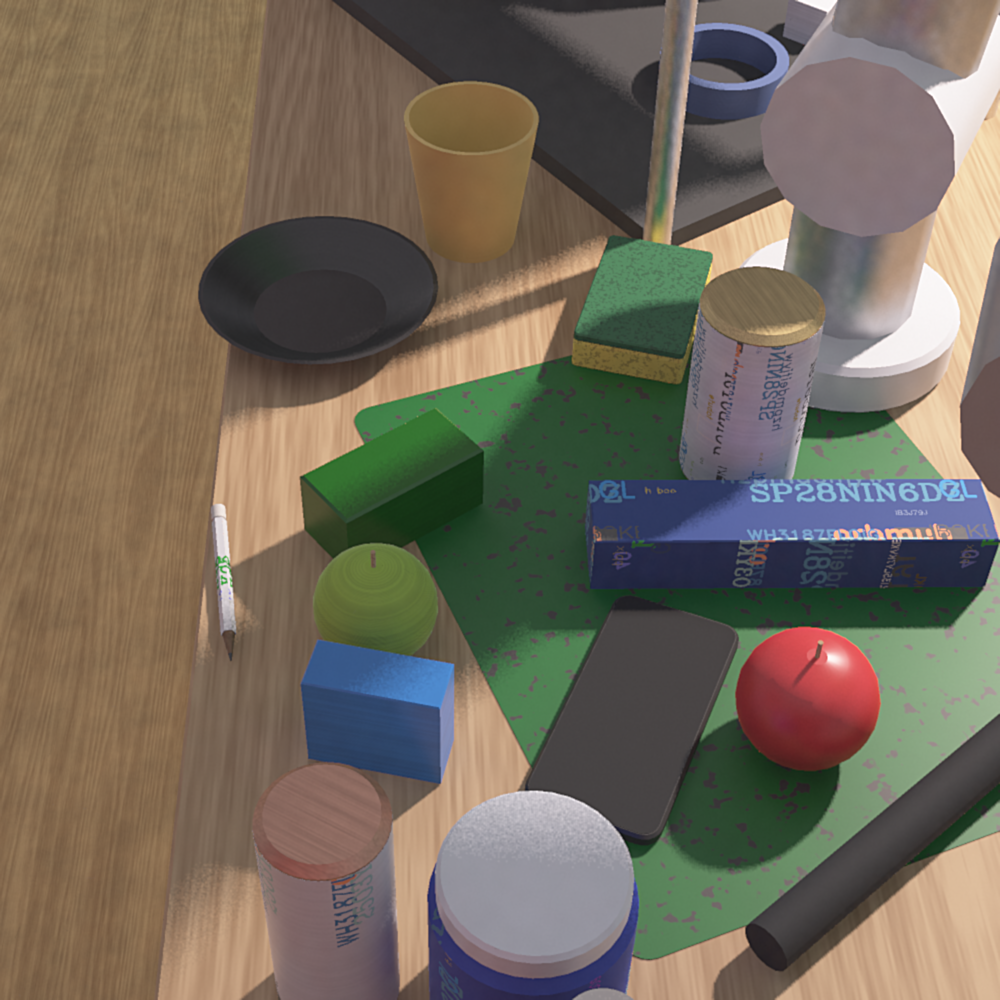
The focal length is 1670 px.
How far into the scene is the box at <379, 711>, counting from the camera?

0.774 m.

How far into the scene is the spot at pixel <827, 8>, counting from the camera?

1.247 m.

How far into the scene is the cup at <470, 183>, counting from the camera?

1.041 m.

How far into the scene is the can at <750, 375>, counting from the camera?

0.872 m.

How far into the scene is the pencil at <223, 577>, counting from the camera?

0.887 m.

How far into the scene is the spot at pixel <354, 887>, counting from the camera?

0.627 m.

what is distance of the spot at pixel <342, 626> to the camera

0.820 m.

